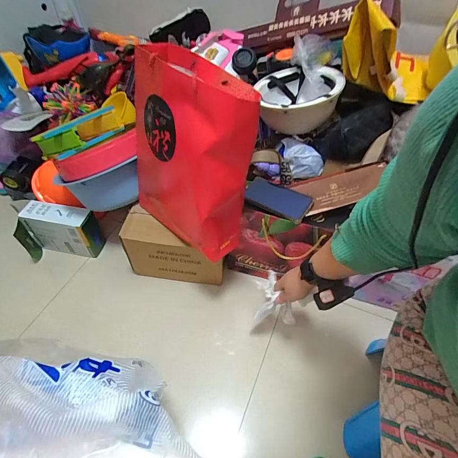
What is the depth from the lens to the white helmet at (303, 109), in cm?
81.2
